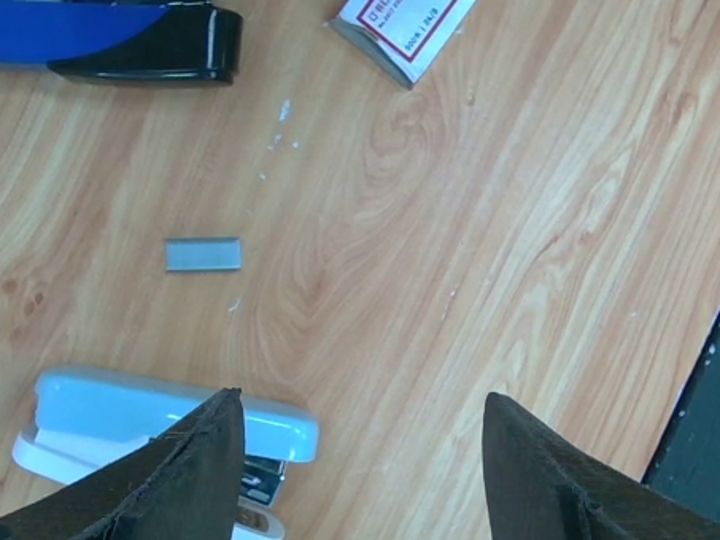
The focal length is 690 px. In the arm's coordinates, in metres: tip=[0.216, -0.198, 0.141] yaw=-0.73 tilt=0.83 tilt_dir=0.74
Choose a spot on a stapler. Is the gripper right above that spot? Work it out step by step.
Stapler: pixel (115, 19)
Going straight down, the gripper lands at: (324, 345)
Gap right in the picture ≈ -0.074 m
Gap up in the picture ≈ 0.115 m
Picture right, in the arm's axes = (cos(yaw), sin(yaw)) = (cos(-0.73), sin(-0.73)) = (0.745, -0.667)
Picture up, in the arm's axes = (-sin(yaw), cos(yaw)) = (0.667, 0.745)
Move = gap right × picture right + gap up × picture up = -0.074 × (0.745, -0.667) + 0.115 × (0.667, 0.745) = (0.022, 0.135) m
Target = tip + move = (0.216, -0.198) + (0.022, 0.135) = (0.238, -0.063) m
Length of the move = √(0.022² + 0.135²) = 0.137 m
Lined up (within 0.02 m)? 0.137 ≥ 0.02, so no
